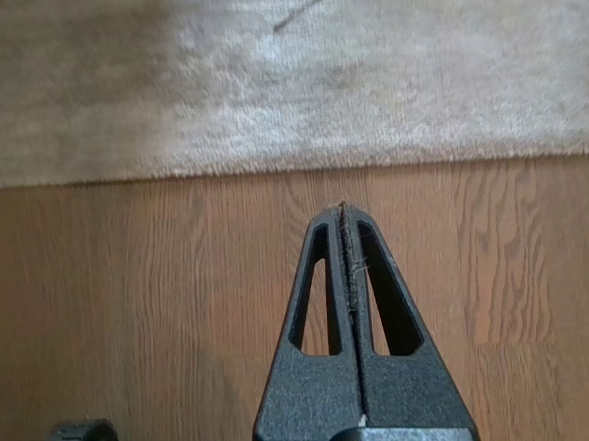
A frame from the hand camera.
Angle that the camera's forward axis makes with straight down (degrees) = 10
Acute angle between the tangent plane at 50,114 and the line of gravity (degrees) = 89
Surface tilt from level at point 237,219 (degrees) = 0
